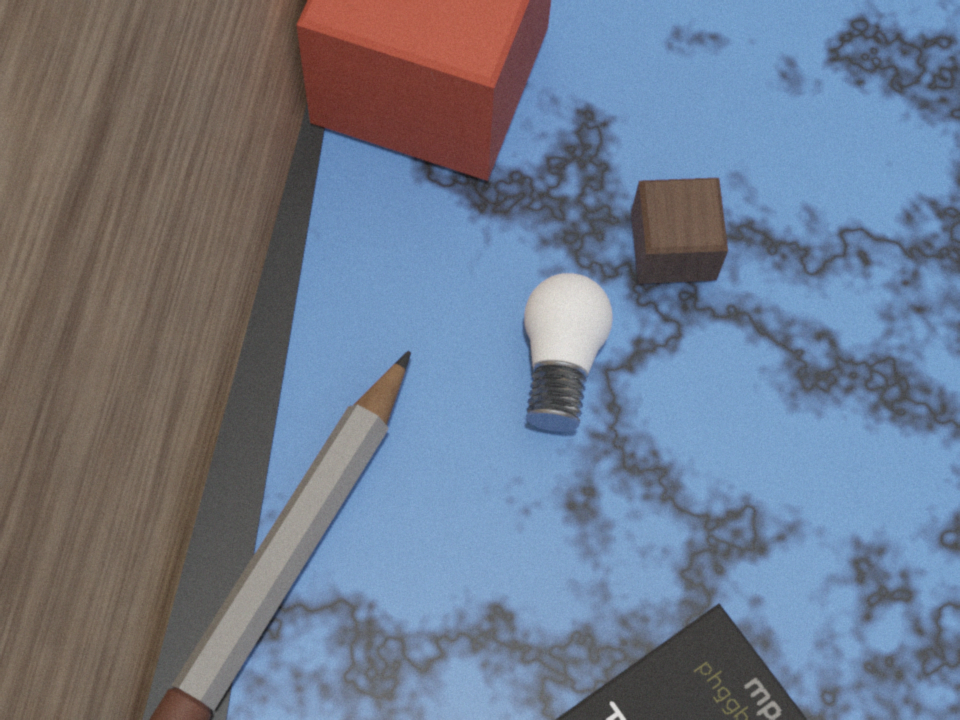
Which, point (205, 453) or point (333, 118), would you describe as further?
point (333, 118)

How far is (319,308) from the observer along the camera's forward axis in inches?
14.52

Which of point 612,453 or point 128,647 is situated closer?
point 128,647

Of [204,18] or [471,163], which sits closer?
[204,18]

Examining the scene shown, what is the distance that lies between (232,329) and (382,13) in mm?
73

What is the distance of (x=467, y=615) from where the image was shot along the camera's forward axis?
0.34 meters

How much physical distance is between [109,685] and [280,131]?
0.13 metres

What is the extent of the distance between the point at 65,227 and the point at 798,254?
201 mm

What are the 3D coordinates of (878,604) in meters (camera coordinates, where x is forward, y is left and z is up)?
(0.348, -0.084, -0.052)

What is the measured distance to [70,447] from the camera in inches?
9.67

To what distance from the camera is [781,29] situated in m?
0.40

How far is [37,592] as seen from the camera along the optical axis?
9.56 inches

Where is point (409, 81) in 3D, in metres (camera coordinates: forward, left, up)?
(0.350, 0.015, 0.059)

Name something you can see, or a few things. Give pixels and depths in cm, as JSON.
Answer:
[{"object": "block", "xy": [679, 230], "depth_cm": 35.8}, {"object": "pencil", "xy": [282, 553], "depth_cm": 33.7}]

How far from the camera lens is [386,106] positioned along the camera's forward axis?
363 mm

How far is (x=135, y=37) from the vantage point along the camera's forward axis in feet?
0.78

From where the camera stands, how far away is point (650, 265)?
1.190 ft

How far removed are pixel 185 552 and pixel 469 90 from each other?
0.11 meters
